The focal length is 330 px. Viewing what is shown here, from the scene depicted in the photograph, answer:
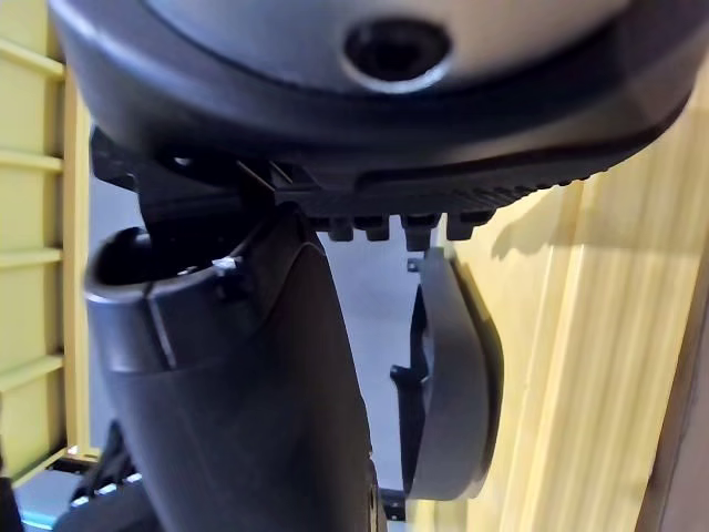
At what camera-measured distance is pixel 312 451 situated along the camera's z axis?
0.066 meters

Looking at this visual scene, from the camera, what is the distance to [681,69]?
0.051 metres

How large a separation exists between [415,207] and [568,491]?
0.461 ft

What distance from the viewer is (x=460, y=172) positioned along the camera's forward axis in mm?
64

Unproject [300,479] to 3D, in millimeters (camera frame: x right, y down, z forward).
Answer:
(-11, 40, 64)

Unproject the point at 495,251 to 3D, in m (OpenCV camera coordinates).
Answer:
(0.084, -0.012, 0.208)

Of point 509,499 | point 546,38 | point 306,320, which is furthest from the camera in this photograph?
point 509,499

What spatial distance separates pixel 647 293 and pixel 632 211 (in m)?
0.030

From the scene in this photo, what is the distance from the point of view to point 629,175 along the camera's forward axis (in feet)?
0.353

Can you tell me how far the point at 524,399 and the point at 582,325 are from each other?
43 mm

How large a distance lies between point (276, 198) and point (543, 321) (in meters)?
0.113

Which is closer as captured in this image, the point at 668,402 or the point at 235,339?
the point at 235,339

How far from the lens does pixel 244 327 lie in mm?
52

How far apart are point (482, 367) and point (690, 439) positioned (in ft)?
0.310

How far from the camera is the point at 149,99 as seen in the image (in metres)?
0.049

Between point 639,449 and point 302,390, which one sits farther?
point 639,449

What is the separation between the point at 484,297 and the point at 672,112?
169 mm

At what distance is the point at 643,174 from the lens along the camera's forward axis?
0.107 m

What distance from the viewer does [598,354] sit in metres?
0.123

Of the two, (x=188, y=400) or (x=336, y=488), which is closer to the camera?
(x=188, y=400)

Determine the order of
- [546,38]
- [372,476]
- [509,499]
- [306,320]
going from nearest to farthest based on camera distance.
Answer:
[546,38]
[306,320]
[372,476]
[509,499]

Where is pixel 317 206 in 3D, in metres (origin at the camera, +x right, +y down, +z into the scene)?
(-0.012, -0.017, 0.088)

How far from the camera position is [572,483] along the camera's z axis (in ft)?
0.451
